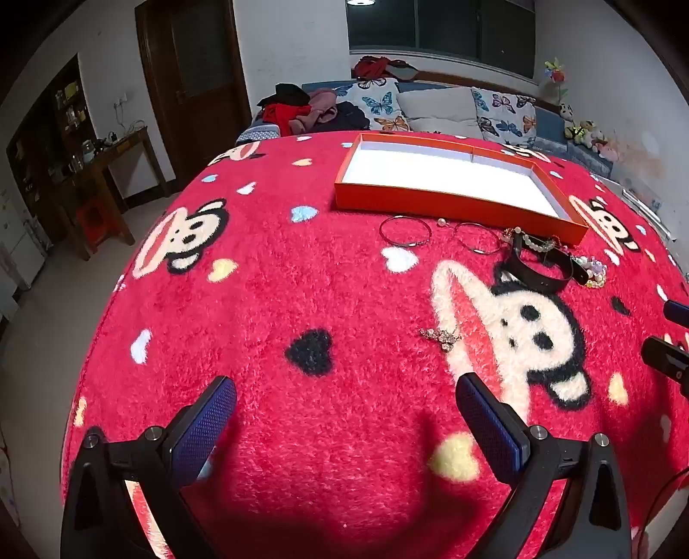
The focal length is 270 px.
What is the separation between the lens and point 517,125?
132.0 centimetres

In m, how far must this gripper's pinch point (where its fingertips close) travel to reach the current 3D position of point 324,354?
0.037

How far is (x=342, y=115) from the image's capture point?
126.6cm

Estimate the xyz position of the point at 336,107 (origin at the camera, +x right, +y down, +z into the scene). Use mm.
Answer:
(-49, -1148, 1286)

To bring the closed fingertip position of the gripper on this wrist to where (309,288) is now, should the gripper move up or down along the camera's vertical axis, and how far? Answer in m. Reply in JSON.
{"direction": "up", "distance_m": 0.043}

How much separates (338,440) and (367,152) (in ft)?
1.276

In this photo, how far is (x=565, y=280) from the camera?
0.570 ft

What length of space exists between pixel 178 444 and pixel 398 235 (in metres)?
0.227

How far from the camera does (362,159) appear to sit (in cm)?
35.1

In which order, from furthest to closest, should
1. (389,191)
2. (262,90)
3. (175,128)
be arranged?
1. (175,128)
2. (262,90)
3. (389,191)

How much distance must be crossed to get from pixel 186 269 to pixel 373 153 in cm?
31.4

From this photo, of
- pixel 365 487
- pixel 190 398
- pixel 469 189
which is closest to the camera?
pixel 365 487

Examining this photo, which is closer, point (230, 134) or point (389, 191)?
point (389, 191)

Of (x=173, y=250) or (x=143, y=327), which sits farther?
(x=173, y=250)

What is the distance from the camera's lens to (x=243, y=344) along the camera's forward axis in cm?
17.2

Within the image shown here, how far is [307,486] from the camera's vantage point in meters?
0.114

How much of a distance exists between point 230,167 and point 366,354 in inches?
16.58

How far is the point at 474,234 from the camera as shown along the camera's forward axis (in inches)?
9.22

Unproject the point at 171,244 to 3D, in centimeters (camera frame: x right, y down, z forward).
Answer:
(-20.8, -6.5, 26.4)

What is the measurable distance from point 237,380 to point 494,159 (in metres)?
0.452

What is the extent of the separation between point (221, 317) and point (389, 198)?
0.617 feet

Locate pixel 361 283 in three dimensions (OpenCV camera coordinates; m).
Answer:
(0.012, -0.012, 0.201)

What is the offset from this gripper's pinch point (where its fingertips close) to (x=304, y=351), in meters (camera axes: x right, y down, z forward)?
(-0.026, -0.001, 0.037)

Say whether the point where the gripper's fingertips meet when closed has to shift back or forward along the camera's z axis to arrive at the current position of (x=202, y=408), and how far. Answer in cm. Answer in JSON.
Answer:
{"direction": "back", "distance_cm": 4.8}

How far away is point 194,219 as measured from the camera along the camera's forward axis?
294 millimetres

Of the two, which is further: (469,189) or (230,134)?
(230,134)

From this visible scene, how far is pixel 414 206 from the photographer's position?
0.814ft
